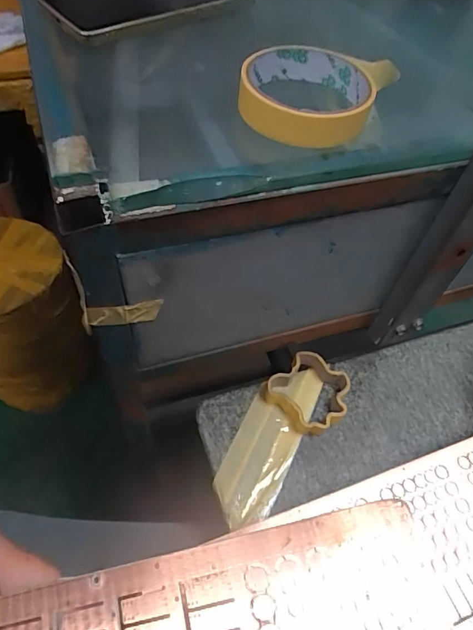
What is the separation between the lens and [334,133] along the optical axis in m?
0.28

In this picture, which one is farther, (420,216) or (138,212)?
(420,216)

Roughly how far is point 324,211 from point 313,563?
0.20 metres

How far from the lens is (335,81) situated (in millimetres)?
308

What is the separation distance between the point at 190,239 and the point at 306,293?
13.1cm

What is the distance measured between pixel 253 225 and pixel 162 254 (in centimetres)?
5.8

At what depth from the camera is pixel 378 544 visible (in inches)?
7.82

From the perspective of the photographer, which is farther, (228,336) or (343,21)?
(343,21)

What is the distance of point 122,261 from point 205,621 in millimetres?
186

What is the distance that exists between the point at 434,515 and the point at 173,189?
0.33m

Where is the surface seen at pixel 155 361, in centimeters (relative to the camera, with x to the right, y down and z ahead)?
(-6.6, 3.8, 35.8)

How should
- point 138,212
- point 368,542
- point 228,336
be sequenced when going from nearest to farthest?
point 368,542, point 138,212, point 228,336

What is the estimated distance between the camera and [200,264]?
0.933ft

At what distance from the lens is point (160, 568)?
20.6 cm

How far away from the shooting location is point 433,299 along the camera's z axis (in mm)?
388

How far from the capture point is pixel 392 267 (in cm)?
36.3

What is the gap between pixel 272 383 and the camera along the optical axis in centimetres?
42.9

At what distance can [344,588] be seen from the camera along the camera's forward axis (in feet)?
0.64

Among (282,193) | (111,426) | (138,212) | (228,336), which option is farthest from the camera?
(111,426)

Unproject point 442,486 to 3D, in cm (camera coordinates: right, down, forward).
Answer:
(17.4, 14.4, 37.0)

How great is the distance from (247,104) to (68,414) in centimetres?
82.6

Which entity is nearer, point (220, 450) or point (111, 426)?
point (220, 450)

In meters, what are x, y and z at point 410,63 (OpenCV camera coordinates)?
(0.186, -0.270, 0.474)
